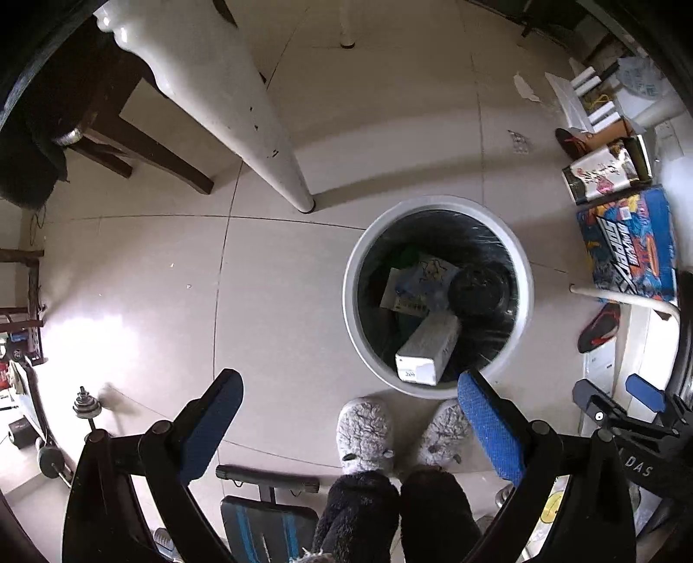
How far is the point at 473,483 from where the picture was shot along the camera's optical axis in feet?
1.89

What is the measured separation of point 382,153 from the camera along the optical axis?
56.0 centimetres

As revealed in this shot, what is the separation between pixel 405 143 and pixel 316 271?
0.38 m

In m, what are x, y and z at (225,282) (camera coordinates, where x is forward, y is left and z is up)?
(0.583, 0.294, 0.030)

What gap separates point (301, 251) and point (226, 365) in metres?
0.34

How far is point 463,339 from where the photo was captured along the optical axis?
37.9 cm

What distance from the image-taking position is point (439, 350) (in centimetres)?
29.2

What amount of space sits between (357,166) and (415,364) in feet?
1.54

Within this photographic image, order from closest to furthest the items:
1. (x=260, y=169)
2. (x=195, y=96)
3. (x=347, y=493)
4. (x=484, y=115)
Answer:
(x=195, y=96), (x=260, y=169), (x=347, y=493), (x=484, y=115)

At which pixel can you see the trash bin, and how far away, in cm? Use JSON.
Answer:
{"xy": [438, 295], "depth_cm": 40.5}

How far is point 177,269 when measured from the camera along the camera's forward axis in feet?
1.93

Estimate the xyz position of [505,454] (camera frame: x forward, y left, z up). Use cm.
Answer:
(6.8, -5.4, -5.5)

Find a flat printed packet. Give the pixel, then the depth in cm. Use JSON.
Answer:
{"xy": [416, 286], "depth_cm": 42.3}

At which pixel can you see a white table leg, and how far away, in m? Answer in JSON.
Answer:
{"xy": [264, 130], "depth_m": 0.225}

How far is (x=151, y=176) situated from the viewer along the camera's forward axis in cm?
58.3

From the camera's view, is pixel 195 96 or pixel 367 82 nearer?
pixel 195 96

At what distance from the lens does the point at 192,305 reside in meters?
0.59

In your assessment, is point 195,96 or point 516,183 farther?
point 516,183

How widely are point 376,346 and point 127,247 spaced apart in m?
0.78

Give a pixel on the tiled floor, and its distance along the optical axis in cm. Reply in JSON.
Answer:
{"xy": [143, 282], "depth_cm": 59.3}

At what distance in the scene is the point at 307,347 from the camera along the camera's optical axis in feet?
1.90
